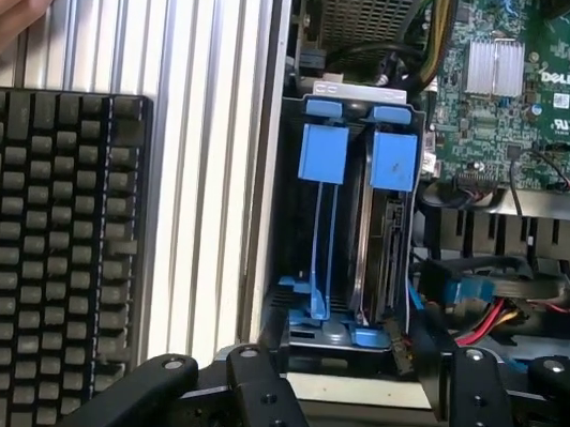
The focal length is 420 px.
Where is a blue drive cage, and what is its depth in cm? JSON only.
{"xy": [318, 200], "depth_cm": 22.4}
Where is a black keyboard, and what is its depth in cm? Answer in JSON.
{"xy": [64, 164], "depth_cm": 31.9}
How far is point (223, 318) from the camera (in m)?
0.357
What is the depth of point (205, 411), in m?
0.092
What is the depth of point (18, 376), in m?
0.321
